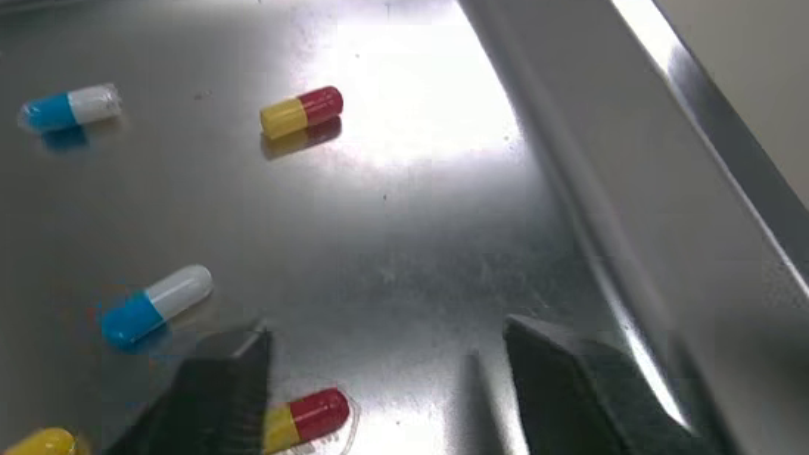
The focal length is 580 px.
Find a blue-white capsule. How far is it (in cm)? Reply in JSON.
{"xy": [146, 312], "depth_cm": 11.2}
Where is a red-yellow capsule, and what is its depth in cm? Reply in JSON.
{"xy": [313, 108], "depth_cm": 13.4}
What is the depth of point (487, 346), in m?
0.113
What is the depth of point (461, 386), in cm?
10.9
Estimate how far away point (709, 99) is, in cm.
11.3
